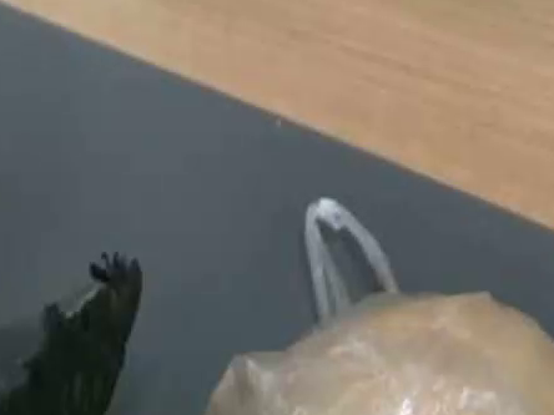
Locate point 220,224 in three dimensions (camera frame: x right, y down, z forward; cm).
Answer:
(-1.8, 0.4, 20.4)

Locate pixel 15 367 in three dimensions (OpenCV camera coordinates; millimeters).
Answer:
(-37, 17, 90)

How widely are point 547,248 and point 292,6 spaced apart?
0.497ft

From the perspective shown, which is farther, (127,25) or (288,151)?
(127,25)

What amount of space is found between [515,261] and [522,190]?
0.029 metres

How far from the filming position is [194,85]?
0.253 metres

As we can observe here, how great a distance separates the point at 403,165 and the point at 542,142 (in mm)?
55

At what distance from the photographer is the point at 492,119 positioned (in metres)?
0.234

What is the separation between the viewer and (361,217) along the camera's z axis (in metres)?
0.203

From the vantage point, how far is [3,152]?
0.233 metres

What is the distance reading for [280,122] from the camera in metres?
0.235

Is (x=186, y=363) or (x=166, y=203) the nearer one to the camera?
(x=186, y=363)

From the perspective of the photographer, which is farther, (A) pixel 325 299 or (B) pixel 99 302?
(A) pixel 325 299

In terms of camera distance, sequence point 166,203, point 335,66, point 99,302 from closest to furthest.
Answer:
point 99,302 < point 166,203 < point 335,66

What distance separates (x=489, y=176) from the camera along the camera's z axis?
0.700 ft

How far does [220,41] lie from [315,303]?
0.125 metres

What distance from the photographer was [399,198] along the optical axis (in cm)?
20.7

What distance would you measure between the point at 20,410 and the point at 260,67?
188 millimetres

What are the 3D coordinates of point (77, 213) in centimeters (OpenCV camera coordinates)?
(-6.5, 0.2, 21.1)

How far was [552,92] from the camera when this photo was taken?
243 mm

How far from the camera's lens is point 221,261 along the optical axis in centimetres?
19.5

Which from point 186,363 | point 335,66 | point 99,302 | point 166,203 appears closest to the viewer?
point 99,302

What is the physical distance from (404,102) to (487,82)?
0.122 ft
